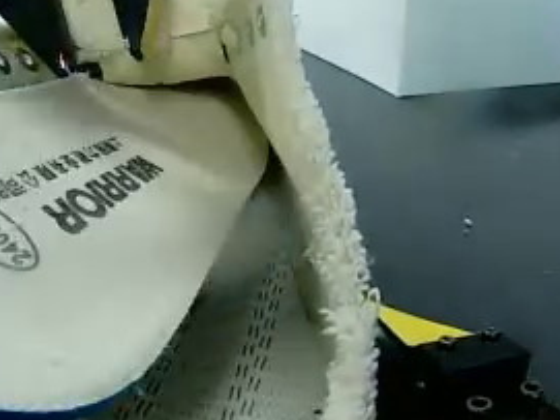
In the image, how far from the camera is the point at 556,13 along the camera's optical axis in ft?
1.251

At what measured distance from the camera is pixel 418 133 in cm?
28.1

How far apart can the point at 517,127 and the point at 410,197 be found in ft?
0.534

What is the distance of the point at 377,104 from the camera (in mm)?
323

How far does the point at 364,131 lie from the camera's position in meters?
0.277

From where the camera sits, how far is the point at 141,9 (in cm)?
12.8

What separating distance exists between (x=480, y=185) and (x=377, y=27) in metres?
0.178

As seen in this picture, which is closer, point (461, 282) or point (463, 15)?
point (461, 282)

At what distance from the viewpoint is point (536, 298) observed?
0.152 metres

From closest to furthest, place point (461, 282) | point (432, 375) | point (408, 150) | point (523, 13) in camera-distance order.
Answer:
point (432, 375)
point (461, 282)
point (408, 150)
point (523, 13)

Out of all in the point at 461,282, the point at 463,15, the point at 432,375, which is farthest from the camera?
the point at 463,15

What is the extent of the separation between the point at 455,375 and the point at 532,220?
16.1 centimetres

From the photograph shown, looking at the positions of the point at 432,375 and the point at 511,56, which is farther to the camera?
the point at 511,56

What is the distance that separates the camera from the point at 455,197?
214 millimetres

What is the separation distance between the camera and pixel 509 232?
0.189 meters

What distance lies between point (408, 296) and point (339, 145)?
0.126 meters

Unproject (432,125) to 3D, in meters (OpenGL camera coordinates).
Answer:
(0.110, 0.057, -0.294)

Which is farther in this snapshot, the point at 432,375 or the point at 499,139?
the point at 499,139

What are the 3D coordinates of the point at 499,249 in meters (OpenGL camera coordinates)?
(0.099, -0.020, -0.179)

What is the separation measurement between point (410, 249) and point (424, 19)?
22.0 centimetres

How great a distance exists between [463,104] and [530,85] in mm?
151

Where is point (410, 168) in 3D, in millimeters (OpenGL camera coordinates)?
(74, 22, -237)

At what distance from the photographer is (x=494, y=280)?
0.162m
